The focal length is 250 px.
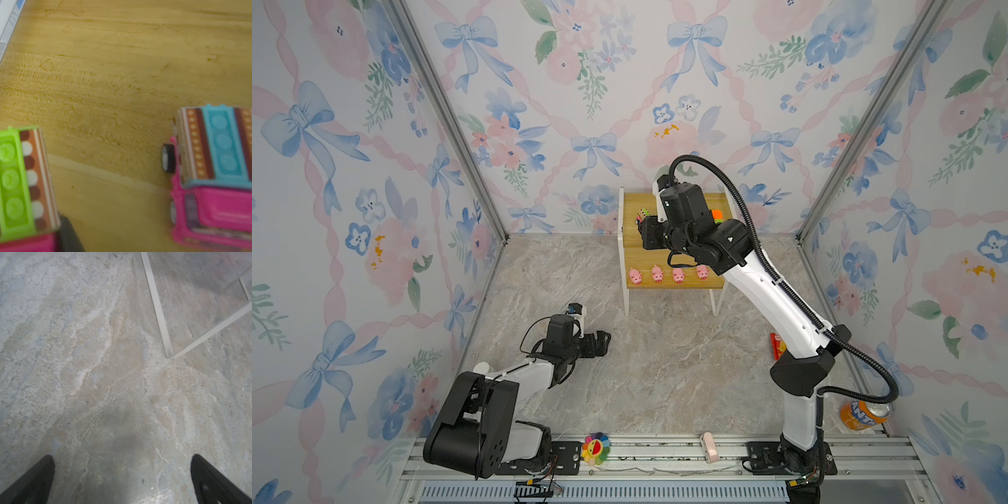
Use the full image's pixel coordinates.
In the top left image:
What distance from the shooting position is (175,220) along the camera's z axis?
134 millimetres

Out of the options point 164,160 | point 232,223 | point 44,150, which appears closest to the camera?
point 44,150

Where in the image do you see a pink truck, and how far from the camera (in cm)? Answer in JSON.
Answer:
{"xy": [13, 198], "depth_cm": 7.0}

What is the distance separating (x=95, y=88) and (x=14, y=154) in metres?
0.095

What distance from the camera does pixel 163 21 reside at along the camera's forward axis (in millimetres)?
185

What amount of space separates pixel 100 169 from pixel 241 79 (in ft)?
0.291

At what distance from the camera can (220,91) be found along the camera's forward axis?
6.57 inches

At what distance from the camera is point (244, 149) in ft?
0.394

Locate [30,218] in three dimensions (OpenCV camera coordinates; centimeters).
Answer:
(-2.6, 2.5, 7.2)

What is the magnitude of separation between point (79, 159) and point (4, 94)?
64mm

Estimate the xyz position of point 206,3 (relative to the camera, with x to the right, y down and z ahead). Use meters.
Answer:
(0.048, -0.076, 0.192)

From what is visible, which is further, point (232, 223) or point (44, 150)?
point (232, 223)

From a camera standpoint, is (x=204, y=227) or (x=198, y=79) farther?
(x=198, y=79)

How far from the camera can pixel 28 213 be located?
72 millimetres

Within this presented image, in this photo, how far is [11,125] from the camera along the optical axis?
14.7cm

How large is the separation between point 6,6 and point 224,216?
15.5 centimetres

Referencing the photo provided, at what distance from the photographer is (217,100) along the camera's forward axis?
165 mm

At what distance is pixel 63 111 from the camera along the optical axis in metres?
0.154
